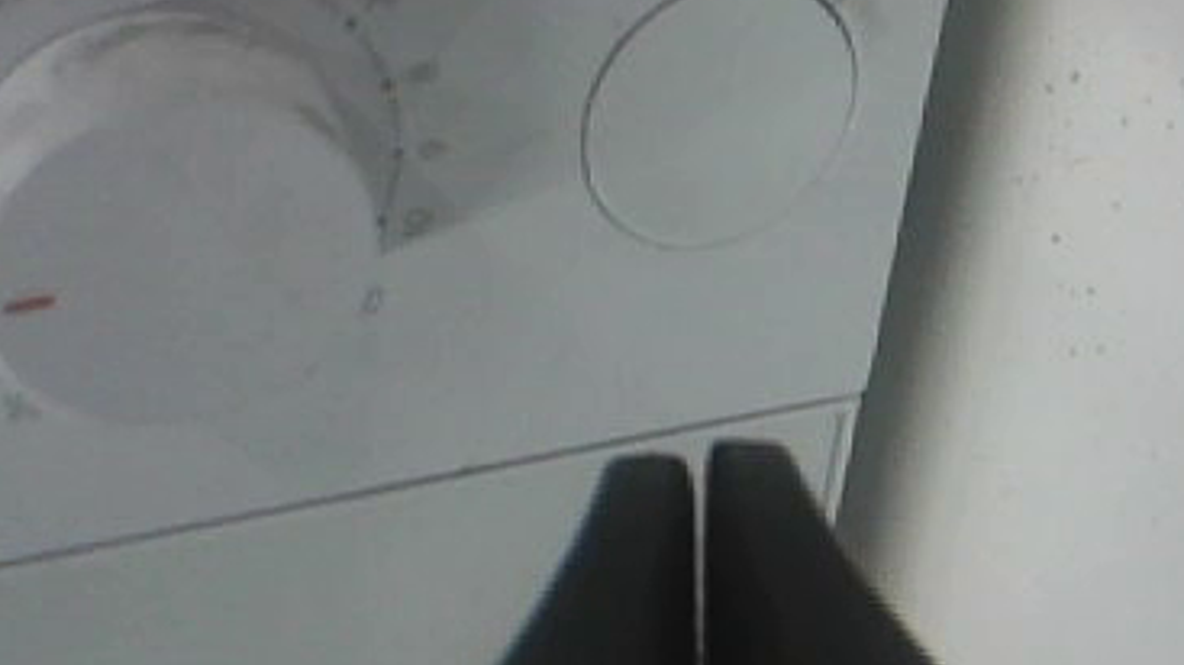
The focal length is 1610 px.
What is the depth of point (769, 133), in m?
0.184
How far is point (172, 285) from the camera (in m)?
0.147
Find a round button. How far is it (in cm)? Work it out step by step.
Position in the image: (724, 108)
Edge pixels: (610, 220), (827, 3)
Size in the image = sqrt((827 - 610)^2 + (220 - 3)^2) = 307 px
True size ≈ 3.4 cm
Distance = focal length * true size / size in the image = 1610 * 3.4 / 307 = 17.8 cm
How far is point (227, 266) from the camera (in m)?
0.149
